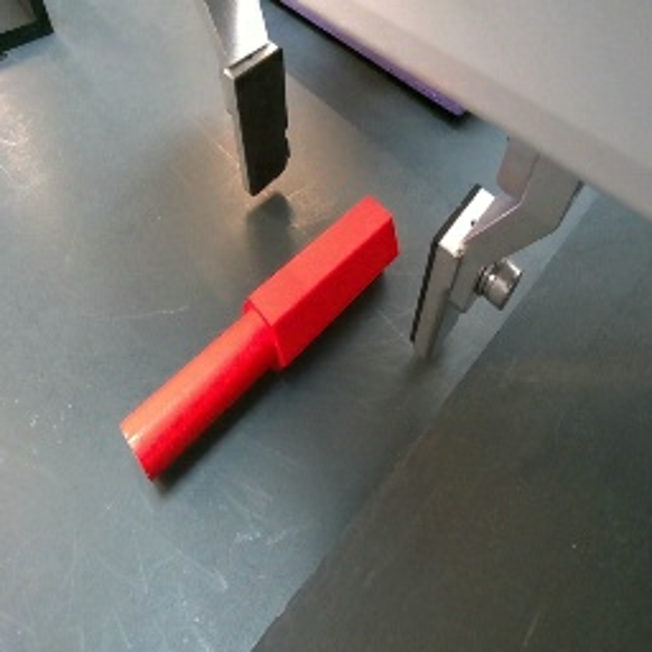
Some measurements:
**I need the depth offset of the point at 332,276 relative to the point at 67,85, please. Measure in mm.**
roughly -82 mm

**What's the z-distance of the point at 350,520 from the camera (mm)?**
roughly 112 mm

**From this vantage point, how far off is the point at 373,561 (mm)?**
roughly 89 mm

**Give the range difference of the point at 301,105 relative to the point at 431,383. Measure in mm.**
roughly 73 mm

